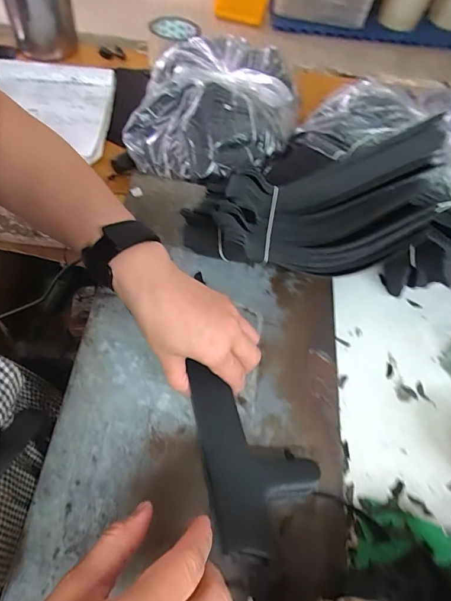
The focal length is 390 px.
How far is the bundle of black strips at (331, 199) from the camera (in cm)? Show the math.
Edge pixels: (184, 237), (437, 165)
True span: about 26.7 cm
Span in the image = sqrt((437 - 184)^2 + (237 - 165)^2) = 263 px
Depth = focal length * true span / span in the image = 390 * 26.7 / 263 = 39.6 cm
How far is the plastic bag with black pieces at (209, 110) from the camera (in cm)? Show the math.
Edge pixels: (124, 125), (296, 124)
True span: about 25.6 cm
Span in the image = sqrt((296 - 124)^2 + (125 - 124)^2) = 172 px
Depth = focal length * true span / span in the image = 390 * 25.6 / 172 = 58.0 cm
